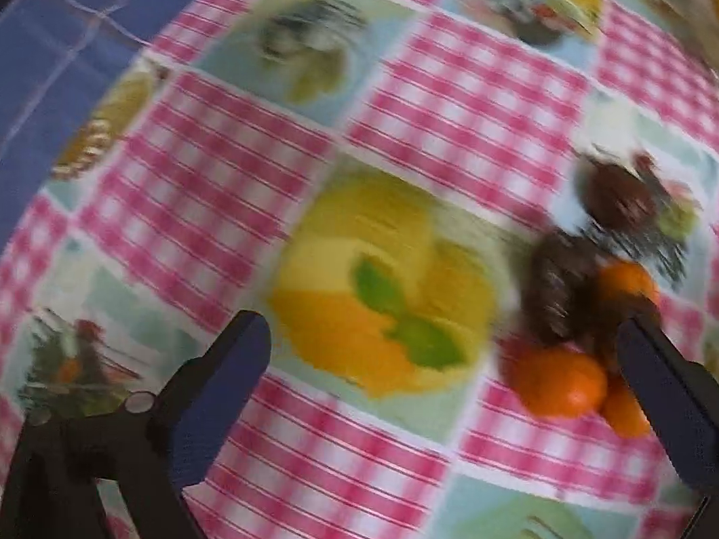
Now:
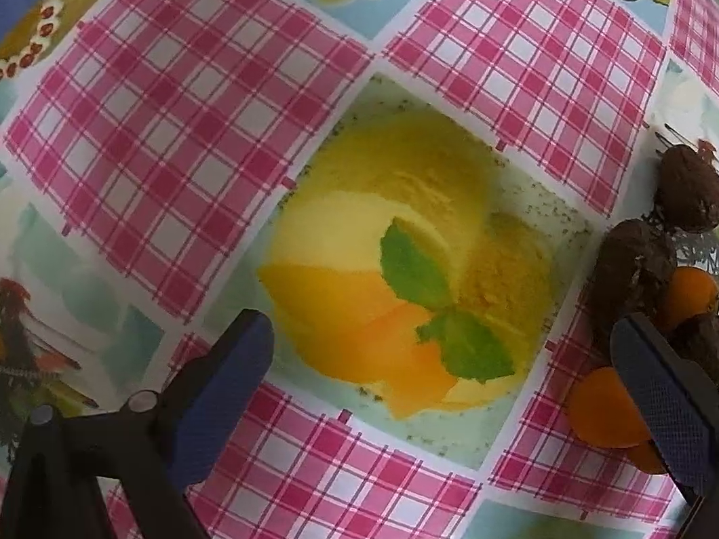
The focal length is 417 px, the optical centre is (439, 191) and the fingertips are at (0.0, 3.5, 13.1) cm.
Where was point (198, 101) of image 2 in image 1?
[215, 186]
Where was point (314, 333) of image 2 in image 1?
[307, 338]
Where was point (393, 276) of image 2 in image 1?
[361, 295]
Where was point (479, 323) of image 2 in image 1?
[432, 324]
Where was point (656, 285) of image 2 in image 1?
[575, 279]
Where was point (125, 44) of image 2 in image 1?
[159, 150]
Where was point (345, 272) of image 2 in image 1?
[327, 294]
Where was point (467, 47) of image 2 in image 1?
[407, 120]
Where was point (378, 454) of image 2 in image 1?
[361, 430]
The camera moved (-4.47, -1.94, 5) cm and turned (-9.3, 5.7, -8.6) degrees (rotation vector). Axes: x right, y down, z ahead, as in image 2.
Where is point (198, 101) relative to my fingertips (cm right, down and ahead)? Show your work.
Same point in image 1: (215, 186)
Lens distortion: noticeable, but triangulation still works here
Without the rotation = (215, 186) rotated by (9.3, -5.7, 8.6) degrees = (161, 75)
Shift in x = 161 - 198 = -37 px
Pixels from centre = 161 - 439 = -278 px
Depth = (focal length × move right - pixels from centre × move ahead) / shift = (417 × (-4.47) - (-278) × 5) / (-37) = (-1863.99 - (-1390)) / (-37) = -473.99 / (-37) = 12.8 cm
Right of the camera ≈ -8.6 cm
Down from the camera ≈ -3.2 cm
From the fingertips = (right, down, depth) - fingertips = (-8.6, -3.2, 12.8) - (0.0, 3.5, 13.1) = (-8.6, -6.7, -0.3) cm
Would the fingertips close on that exact spot? no
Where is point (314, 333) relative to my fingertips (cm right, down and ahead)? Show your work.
Same point in image 1: (307, 338)
Lens distortion: noticeable, but triangulation still works here
Without the rotation = (307, 338) rotated by (9.3, -5.7, 8.6) degrees = (250, 246)
Shift in y = 246 - 333 = -87 px
Pixels from centre = 246 - 191 = 55 px
Depth = (focal length × move down - pixels from centre × move ahead) / shift = (417 × (-1.94) - 55 × 5) / (-87) = (-808.98 - 275) / (-87) = -1083.98 / (-87) = 12.5 cm
Right of the camera ≈ -4.0 cm
Down from the camera ≈ 4.5 cm
From the fingertips = (right, down, depth) - fingertips = (-4.0, 4.5, 12.5) - (0.0, 3.5, 13.1) = (-4.0, 1.0, -0.6) cm
Would the fingertips close on that exact spot? maybe
